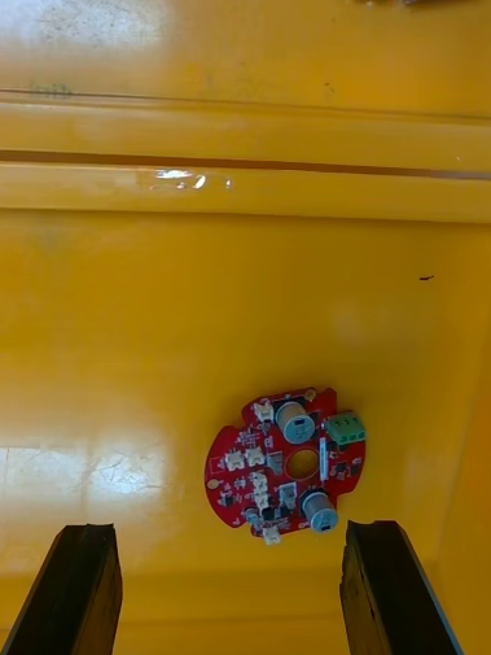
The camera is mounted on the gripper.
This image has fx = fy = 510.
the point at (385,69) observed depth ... 21.5 cm
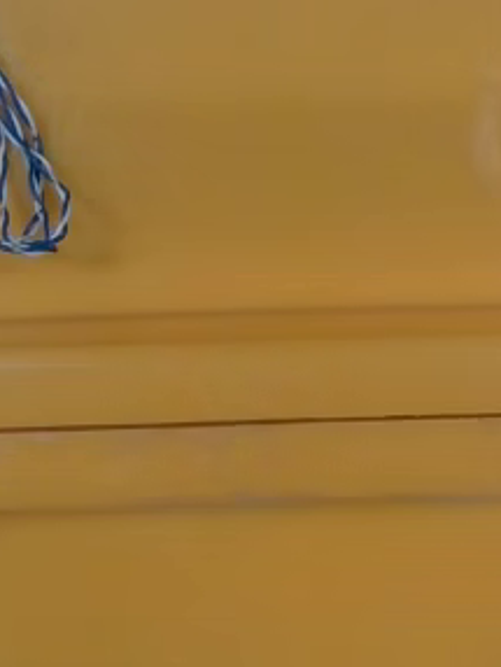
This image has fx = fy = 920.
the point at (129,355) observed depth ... 17.8 cm
